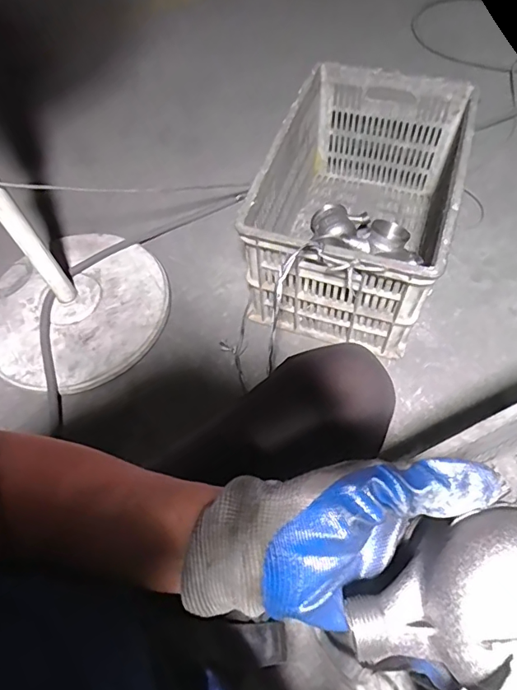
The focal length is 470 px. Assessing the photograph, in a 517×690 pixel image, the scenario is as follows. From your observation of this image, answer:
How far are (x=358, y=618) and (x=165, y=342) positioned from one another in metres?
0.754

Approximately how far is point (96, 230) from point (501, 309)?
0.862 m

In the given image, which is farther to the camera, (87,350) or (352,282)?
(87,350)

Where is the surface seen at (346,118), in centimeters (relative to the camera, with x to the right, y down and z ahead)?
(17.9, -46.3, 95.8)

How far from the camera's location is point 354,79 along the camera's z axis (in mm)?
887

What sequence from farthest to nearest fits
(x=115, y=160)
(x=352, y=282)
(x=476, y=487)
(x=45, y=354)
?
(x=115, y=160)
(x=45, y=354)
(x=352, y=282)
(x=476, y=487)

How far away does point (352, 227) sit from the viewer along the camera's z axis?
930mm

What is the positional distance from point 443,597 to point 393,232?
31.92 inches

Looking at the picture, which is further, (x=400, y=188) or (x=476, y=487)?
(x=400, y=188)

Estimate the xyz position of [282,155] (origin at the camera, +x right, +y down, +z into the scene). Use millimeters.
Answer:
(42, -327, 808)

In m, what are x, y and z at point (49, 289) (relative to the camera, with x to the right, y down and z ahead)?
(-0.400, -0.107, 0.900)

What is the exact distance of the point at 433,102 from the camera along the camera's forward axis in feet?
2.867

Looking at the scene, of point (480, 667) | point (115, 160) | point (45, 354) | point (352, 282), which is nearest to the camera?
point (480, 667)

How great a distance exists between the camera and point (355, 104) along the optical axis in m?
0.927

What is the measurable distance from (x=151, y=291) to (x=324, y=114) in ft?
1.657

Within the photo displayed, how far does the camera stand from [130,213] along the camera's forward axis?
1.050m

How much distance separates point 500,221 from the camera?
100.4 cm

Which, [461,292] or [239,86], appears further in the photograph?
[239,86]

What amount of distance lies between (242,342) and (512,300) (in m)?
0.537

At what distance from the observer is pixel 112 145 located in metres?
1.164

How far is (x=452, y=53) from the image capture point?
1.286 m

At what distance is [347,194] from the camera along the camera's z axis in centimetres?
106.2

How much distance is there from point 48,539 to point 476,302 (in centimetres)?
89.0
